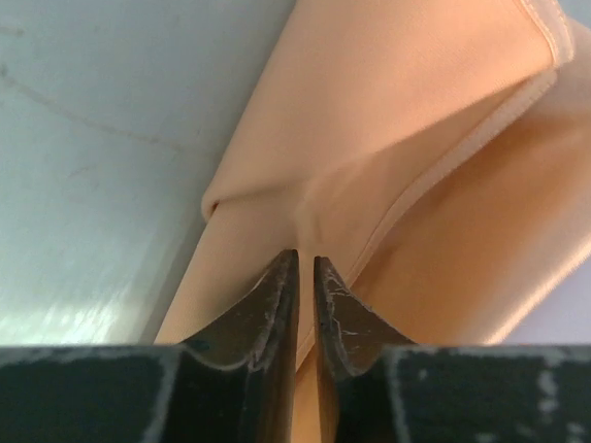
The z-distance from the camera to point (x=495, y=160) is 16.6cm.
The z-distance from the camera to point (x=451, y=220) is 16.6cm.
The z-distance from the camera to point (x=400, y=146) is 14.4cm.
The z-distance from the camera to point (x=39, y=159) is 8.2cm.
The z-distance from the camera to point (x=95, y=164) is 9.0cm.
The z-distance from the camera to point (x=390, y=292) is 16.8cm.
